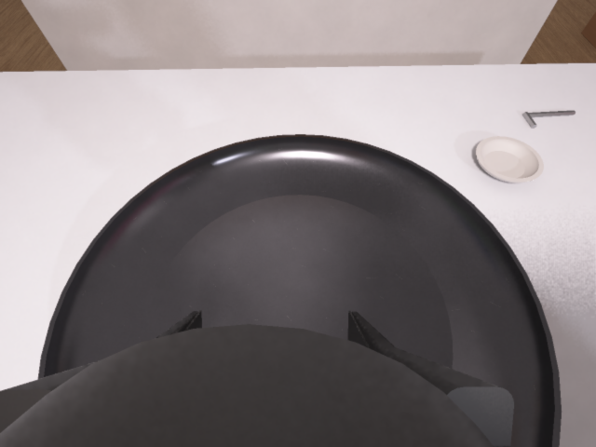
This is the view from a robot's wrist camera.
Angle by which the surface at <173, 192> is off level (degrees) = 44
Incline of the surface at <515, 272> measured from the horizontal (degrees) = 74
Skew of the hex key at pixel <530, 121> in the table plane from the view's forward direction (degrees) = 88
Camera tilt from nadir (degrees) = 33
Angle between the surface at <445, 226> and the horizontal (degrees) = 31
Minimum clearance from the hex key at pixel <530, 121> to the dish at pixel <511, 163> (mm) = 37
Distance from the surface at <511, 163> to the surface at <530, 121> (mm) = 62
